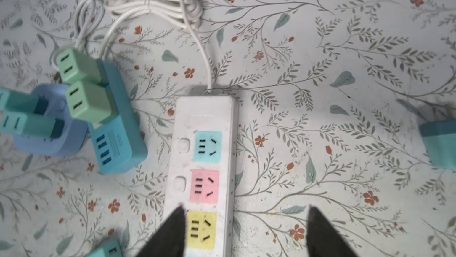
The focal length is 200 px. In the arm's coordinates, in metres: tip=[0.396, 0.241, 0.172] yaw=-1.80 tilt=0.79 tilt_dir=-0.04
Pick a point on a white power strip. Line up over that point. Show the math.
White power strip: pixel (203, 147)
Spot straight below the gripper: (270, 188)
Offset right in the picture ≈ -0.075 m
Offset up in the picture ≈ 0.045 m
Picture right, in the arm's axes = (cos(yaw), sin(yaw)) = (cos(-1.80), sin(-1.80)) = (-0.227, -0.974)
Picture up, in the arm's axes = (-sin(yaw), cos(yaw)) = (0.974, -0.227)
Move = offset right × picture right + offset up × picture up = -0.075 × (-0.227, -0.974) + 0.045 × (0.974, -0.227) = (0.061, 0.063) m
New position = tip + move = (0.396, 0.241) + (0.061, 0.063) = (0.457, 0.304) m
Distance to move = √(0.061² + 0.063²) = 0.088 m
Lined up before the move (within 0.02 m)? 0.088 ≥ 0.02, so no
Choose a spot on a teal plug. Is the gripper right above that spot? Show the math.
Teal plug: pixel (454, 140)
Spot straight below the gripper: (270, 188)
Offset right in the picture ≈ 0.189 m
Offset up in the picture ≈ 0.046 m
Picture right, in the arm's axes = (cos(yaw), sin(yaw)) = (cos(-1.80), sin(-1.80)) = (-0.227, -0.974)
Picture up, in the arm's axes = (-sin(yaw), cos(yaw)) = (0.974, -0.227)
Move = offset right × picture right + offset up × picture up = 0.189 × (-0.227, -0.974) + 0.046 × (0.974, -0.227) = (0.002, -0.195) m
New position = tip + move = (0.396, 0.241) + (0.002, -0.195) = (0.398, 0.046) m
Distance to move = √(0.002² + (-0.195)²) = 0.195 m
Lined up (within 0.02 m)? 0.195 ≥ 0.02, so no
